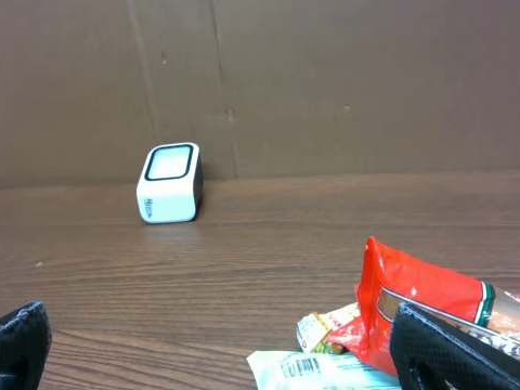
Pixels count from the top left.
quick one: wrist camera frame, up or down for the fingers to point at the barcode Down.
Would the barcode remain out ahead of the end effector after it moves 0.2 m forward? No.
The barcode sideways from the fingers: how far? Right 0.045 m.
